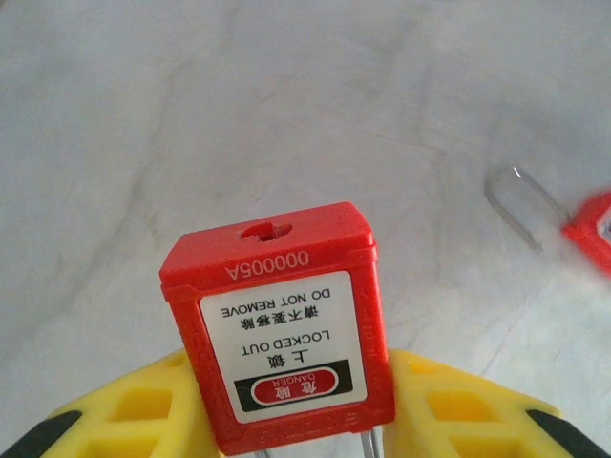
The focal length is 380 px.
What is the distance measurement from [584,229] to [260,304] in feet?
0.822

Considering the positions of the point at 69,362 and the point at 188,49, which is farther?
the point at 188,49

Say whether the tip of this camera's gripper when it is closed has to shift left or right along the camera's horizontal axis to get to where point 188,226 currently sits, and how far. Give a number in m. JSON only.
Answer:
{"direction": "left", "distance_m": 0.070}

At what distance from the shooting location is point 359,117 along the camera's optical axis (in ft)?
0.828

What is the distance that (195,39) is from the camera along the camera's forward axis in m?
0.253

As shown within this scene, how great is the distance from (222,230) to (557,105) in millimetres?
286

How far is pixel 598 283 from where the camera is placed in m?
0.247

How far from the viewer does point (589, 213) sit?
236 mm

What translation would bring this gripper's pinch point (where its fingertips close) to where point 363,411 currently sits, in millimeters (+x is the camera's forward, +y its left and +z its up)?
(-18, -12, -1)

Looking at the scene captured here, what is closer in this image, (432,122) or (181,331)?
(181,331)

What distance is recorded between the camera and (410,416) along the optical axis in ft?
0.204

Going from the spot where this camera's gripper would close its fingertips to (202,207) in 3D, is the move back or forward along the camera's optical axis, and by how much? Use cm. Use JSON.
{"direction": "forward", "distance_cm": 14.3}

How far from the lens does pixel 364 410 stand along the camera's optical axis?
0.075 m

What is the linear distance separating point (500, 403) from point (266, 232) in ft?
0.172

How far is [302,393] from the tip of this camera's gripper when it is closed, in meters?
0.020

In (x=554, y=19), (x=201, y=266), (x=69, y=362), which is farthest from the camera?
(x=554, y=19)

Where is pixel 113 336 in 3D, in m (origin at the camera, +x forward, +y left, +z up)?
(0.221, 0.111, -0.063)

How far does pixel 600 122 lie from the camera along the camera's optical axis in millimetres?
265

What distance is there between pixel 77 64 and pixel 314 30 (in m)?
0.160

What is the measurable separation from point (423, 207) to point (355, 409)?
192 millimetres

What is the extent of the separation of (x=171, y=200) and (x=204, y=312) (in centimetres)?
18.5

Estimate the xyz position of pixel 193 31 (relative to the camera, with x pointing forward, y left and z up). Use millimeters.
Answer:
(254, 73, 136)

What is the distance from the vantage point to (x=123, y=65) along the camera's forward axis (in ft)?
0.809

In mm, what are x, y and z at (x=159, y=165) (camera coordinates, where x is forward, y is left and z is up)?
(238, 89, 41)

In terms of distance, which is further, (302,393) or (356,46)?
(356,46)

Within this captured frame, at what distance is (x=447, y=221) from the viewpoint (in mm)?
246

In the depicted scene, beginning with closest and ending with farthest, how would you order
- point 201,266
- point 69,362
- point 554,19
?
point 201,266, point 69,362, point 554,19
